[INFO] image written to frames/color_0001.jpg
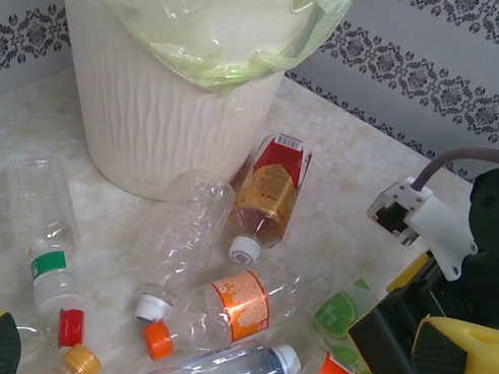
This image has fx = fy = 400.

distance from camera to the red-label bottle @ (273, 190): 44.7 cm
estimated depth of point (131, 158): 42.9 cm
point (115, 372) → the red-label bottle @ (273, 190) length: 23.9 cm
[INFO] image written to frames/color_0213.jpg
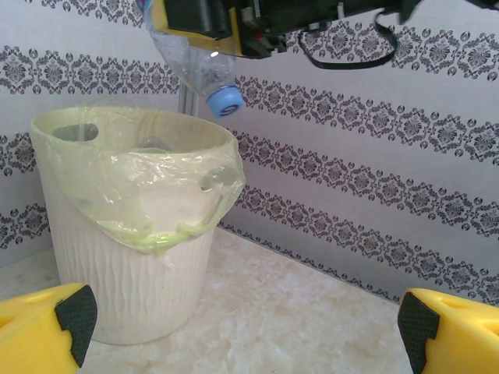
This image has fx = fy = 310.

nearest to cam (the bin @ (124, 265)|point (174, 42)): point (174, 42)
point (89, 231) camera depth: 34.6 cm
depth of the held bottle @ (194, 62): 28.6 cm
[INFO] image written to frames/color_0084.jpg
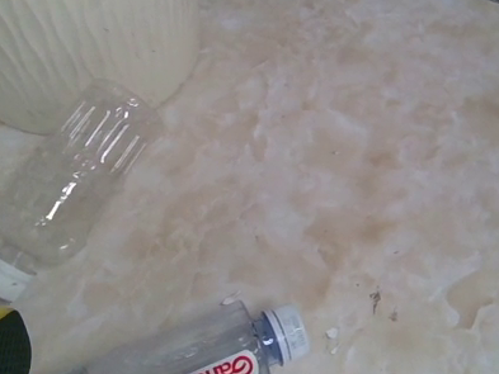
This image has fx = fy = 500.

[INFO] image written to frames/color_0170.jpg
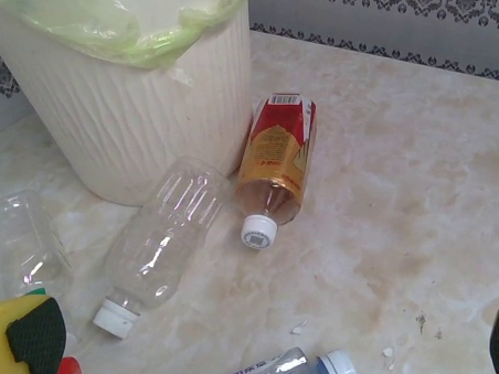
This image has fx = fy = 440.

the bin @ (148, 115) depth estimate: 37.8 cm
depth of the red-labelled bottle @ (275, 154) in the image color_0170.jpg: 41.5 cm
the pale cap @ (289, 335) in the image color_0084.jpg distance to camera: 29.2 cm
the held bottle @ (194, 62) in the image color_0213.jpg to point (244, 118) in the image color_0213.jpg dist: 48.4 cm
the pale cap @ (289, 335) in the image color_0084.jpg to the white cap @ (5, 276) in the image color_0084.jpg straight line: 18.5 cm
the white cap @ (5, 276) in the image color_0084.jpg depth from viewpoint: 33.0 cm
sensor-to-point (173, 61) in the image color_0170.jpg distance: 34.8 cm
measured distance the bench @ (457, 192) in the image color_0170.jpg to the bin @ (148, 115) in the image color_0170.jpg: 31.6 cm
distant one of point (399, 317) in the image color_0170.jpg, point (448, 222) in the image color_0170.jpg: point (448, 222) in the image color_0170.jpg
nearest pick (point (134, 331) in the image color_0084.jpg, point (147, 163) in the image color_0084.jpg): point (134, 331) in the image color_0084.jpg
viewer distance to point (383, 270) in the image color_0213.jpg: 68.9 cm
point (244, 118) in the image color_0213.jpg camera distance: 76.5 cm
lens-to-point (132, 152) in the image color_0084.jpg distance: 37.5 cm
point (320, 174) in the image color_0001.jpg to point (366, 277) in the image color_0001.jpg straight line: 16.5 cm
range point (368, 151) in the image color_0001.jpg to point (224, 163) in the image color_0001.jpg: 28.8 cm
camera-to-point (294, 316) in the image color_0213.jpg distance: 54.4 cm
